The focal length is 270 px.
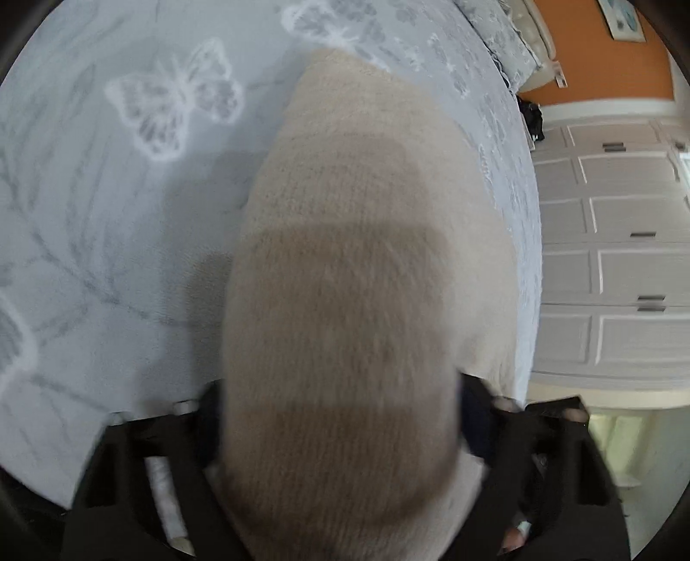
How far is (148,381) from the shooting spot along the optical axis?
7.8cm

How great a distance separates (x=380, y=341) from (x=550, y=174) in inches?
86.24

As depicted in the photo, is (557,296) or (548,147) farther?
(548,147)

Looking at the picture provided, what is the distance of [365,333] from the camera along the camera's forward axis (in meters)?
0.070

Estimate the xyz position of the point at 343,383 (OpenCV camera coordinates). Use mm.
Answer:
(0, 27, 66)

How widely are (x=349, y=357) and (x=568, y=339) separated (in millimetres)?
1649

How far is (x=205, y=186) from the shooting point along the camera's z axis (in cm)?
9.7

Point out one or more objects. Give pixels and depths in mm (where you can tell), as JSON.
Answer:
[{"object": "butterfly-print bedspread", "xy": [130, 216], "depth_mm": 75}, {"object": "orange wall", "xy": [604, 74]}]

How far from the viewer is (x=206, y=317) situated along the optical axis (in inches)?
3.84

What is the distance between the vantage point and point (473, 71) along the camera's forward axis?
0.424 meters

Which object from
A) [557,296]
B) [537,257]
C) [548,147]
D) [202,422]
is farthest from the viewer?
[548,147]

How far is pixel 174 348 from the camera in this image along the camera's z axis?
0.087 meters

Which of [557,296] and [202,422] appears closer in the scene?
[202,422]

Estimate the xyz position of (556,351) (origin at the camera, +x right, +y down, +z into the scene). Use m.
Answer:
(1.204, 0.406, 1.109)

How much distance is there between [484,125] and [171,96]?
0.495 meters

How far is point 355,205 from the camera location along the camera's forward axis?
0.082 metres

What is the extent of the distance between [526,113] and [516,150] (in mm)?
1484

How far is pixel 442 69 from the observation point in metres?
0.278
